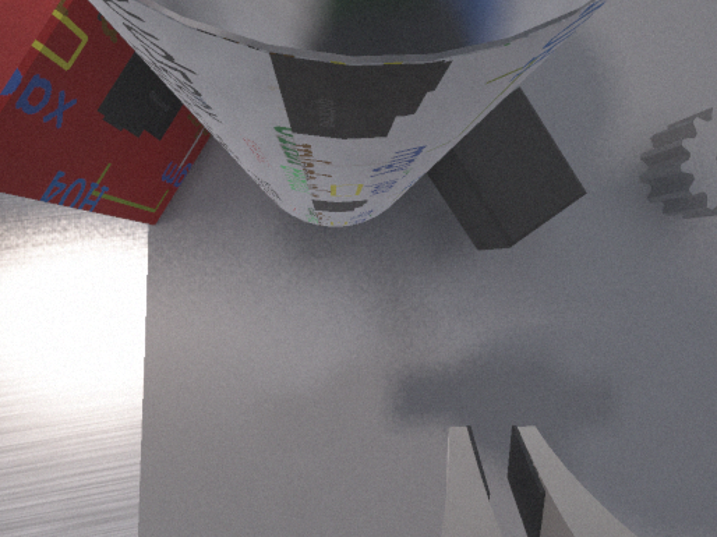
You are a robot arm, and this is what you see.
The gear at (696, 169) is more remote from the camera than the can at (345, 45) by 0.116 m.
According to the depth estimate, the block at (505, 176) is 0.128 m from the camera.
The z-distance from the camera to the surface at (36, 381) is 0.153 m.
